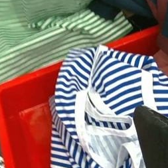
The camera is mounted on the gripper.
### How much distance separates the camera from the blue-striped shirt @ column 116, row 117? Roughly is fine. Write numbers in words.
Thirty-one centimetres.

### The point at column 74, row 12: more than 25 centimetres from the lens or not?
Yes.

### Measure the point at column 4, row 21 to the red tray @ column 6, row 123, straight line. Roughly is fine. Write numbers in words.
Twenty-four centimetres.

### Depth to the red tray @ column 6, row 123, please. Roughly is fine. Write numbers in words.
Thirty-six centimetres.

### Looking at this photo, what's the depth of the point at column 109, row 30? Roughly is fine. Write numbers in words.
Forty-seven centimetres.

